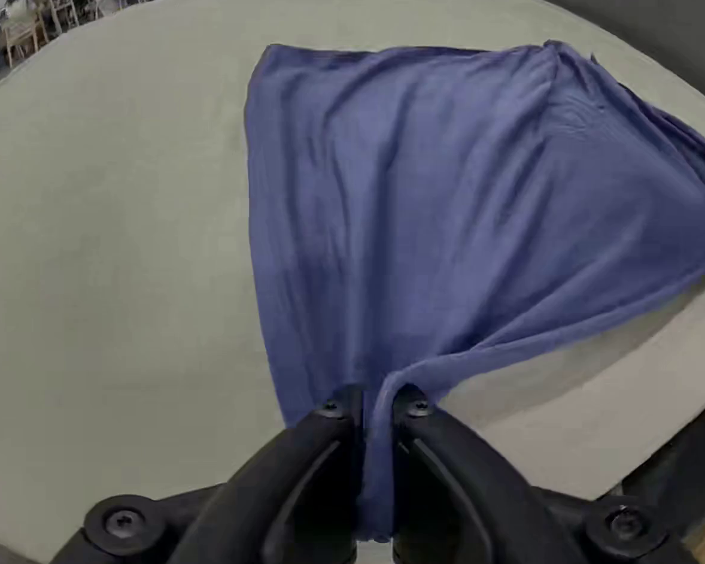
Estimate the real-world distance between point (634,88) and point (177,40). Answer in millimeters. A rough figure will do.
846 millimetres
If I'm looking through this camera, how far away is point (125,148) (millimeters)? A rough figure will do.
265 millimetres
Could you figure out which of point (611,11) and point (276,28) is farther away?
point (611,11)
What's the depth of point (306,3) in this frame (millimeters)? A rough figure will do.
573 millimetres
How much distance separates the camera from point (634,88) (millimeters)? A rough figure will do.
401 millimetres
